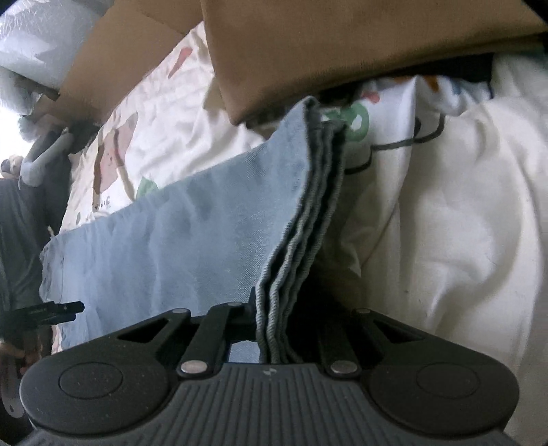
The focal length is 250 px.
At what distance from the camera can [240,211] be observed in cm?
18.8

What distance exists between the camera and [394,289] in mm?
121

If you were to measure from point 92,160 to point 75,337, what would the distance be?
45.9cm

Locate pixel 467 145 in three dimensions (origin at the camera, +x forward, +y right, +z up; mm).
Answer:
(109, 117, 51)

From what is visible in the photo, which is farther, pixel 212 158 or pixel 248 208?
pixel 212 158

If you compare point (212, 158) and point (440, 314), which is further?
point (212, 158)

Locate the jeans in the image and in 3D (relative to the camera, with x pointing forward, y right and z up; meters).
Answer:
(188, 233), at (0.223, -0.074, -0.002)

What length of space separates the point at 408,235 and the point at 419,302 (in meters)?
0.04

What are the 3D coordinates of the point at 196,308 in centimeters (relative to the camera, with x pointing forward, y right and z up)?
(20.2, -6.3, -6.5)

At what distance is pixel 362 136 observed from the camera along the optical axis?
0.468 ft

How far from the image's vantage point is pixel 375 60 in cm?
12.1

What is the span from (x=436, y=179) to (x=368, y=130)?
52 mm

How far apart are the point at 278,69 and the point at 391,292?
16.1 centimetres

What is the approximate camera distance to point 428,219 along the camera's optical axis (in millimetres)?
118

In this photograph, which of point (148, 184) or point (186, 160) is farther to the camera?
point (148, 184)

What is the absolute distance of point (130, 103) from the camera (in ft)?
1.57

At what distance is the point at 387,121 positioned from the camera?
5.20 inches

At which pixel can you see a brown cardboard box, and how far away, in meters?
[342, 45], 0.126 meters

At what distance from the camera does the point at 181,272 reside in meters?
0.22
